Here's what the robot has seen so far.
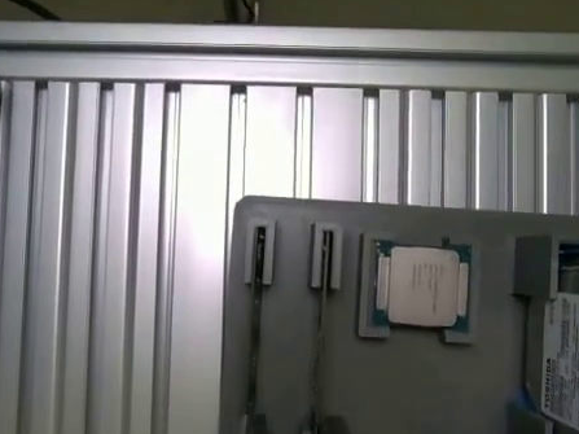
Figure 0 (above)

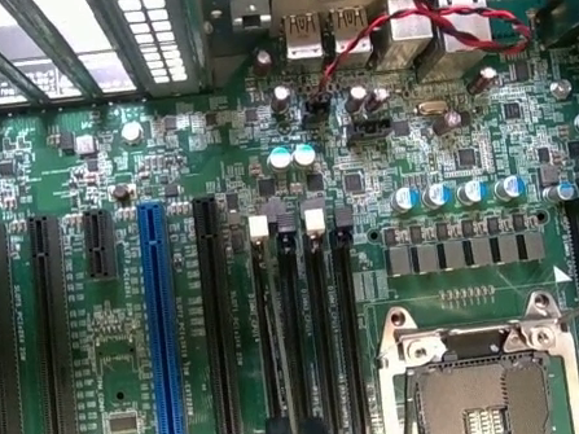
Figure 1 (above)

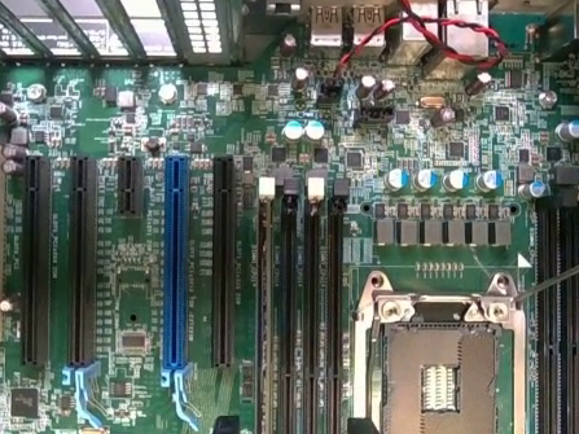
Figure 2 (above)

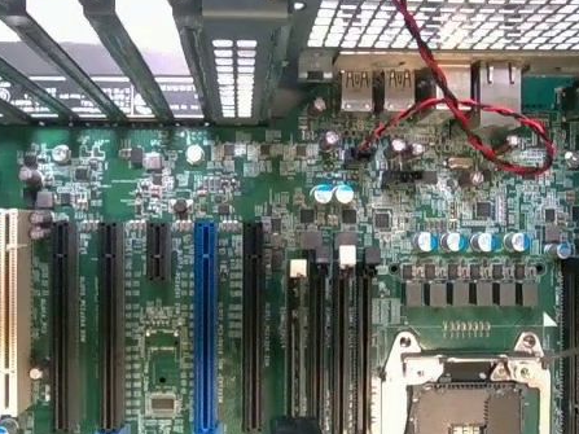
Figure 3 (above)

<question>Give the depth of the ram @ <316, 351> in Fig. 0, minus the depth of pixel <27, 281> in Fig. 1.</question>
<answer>3.9 inches</answer>
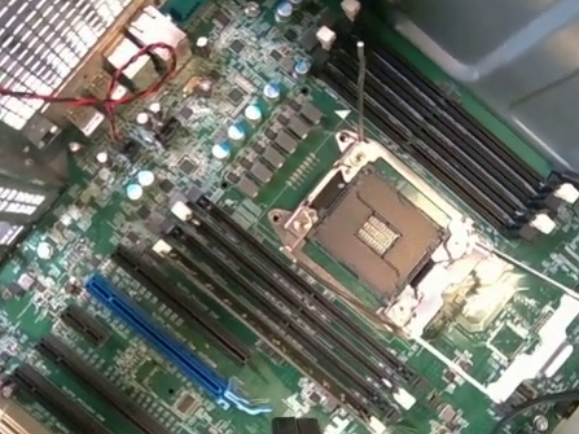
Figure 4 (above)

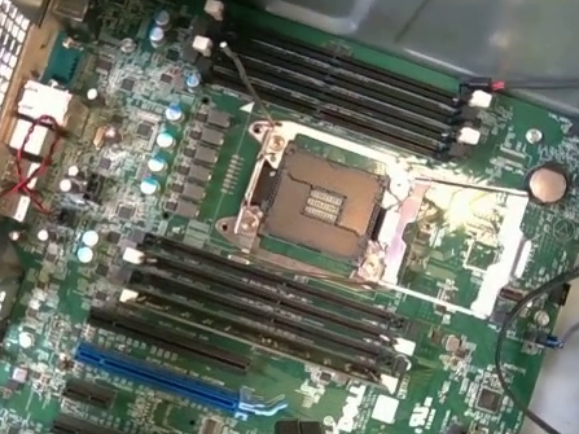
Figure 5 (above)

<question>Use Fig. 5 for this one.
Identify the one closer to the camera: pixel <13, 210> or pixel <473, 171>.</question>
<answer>pixel <13, 210></answer>
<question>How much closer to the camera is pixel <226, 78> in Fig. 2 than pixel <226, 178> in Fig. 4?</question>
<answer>1.7 inches</answer>
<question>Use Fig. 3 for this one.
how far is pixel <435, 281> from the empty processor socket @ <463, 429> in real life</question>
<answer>approx. 2.7 inches</answer>
